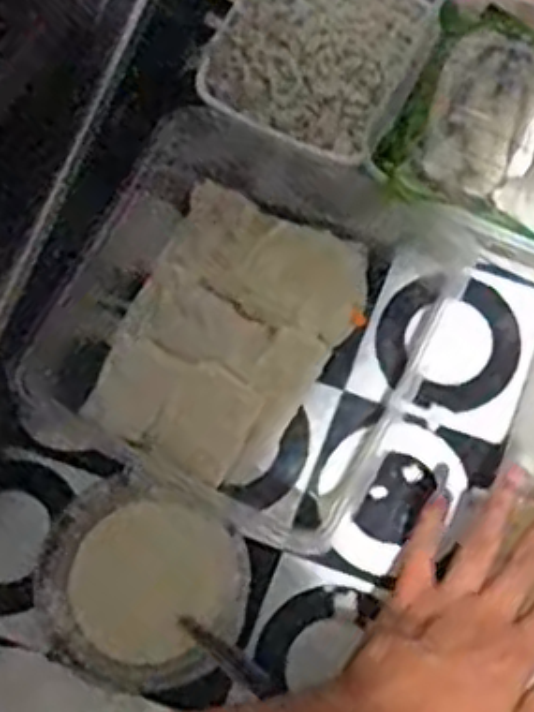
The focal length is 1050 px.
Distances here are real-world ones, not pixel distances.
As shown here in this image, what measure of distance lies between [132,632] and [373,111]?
0.320 meters

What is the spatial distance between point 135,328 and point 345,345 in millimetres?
126

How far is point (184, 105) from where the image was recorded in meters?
0.613

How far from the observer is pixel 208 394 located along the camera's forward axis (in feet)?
2.018

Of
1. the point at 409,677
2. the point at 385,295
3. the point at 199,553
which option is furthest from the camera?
the point at 385,295

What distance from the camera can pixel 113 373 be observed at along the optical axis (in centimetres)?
63.3

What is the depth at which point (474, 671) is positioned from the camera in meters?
0.502

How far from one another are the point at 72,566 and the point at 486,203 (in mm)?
302

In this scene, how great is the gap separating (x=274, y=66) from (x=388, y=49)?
2.70 inches

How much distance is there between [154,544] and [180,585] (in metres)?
0.027

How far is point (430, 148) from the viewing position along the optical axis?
578mm

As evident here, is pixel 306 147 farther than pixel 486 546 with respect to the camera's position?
Yes

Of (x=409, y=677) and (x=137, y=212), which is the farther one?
(x=137, y=212)

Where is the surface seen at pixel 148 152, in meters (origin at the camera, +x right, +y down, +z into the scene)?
(-0.068, -0.118, 0.611)

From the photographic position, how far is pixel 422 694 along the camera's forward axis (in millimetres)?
501

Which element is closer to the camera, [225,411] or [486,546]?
[486,546]

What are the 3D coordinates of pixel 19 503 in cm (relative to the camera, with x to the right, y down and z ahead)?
(-14.6, 8.7, 63.9)

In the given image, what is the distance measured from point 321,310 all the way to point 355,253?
44 millimetres

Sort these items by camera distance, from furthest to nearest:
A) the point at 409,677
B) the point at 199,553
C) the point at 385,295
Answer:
the point at 385,295 > the point at 199,553 > the point at 409,677

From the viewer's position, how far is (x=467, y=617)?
20.18 inches

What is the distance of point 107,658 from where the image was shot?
1.843ft

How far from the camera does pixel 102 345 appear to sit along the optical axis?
641mm

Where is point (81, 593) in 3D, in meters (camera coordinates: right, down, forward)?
(-0.098, 0.126, 0.572)
